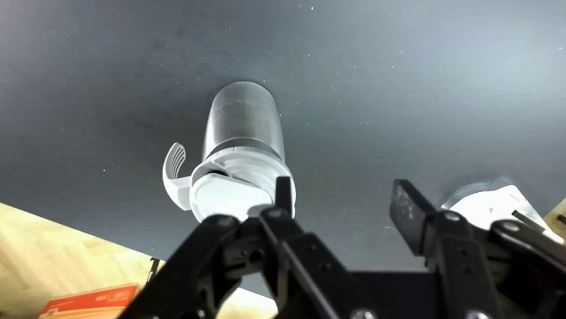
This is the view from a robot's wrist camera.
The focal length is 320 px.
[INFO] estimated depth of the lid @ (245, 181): 26.8cm
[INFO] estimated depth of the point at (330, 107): 49.5cm
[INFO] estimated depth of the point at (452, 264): 9.0cm
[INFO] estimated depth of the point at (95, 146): 48.0cm
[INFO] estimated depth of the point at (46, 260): 143.5cm
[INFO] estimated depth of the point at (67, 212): 52.4cm
